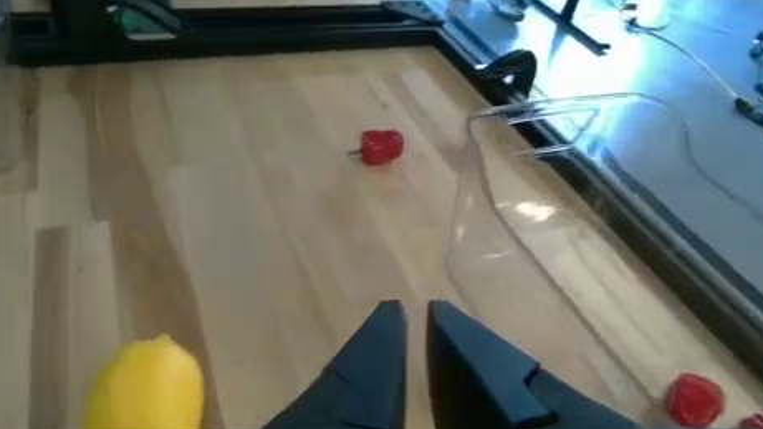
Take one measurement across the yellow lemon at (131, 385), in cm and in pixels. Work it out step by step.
Actual span ≈ 4.8 cm
Edge pixels: (91, 385), (204, 385)
Span in pixels = 204 - 91 = 113 px
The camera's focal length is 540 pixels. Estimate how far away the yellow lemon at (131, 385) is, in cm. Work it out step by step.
Depth = focal length · actual span / span in pixels = 540 · 4.8 / 113 = 22.9 cm
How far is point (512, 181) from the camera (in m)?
0.460
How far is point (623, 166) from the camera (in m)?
0.466
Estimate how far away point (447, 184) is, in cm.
44.3
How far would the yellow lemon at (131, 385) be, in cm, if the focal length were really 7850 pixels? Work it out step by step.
Depth = focal length · actual span / span in pixels = 7850 · 4.8 / 113 = 333.5 cm
